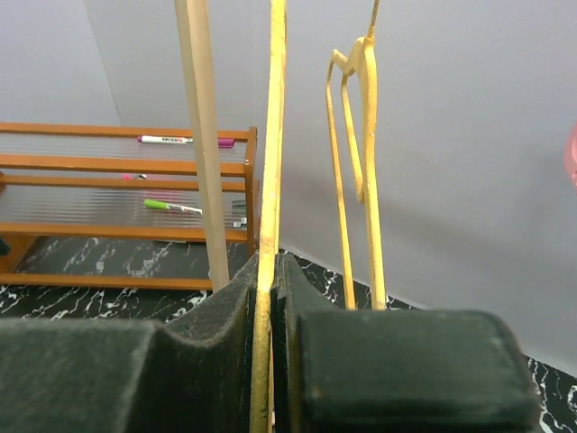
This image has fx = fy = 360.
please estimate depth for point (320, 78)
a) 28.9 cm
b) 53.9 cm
b)
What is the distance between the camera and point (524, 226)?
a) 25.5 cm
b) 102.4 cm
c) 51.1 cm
c)
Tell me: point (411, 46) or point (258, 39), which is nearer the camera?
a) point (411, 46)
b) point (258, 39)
a)
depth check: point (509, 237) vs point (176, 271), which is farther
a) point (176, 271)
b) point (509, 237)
a)
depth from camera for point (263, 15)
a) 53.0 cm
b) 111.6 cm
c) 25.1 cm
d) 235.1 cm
a)
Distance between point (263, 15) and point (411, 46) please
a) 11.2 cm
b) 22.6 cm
b)
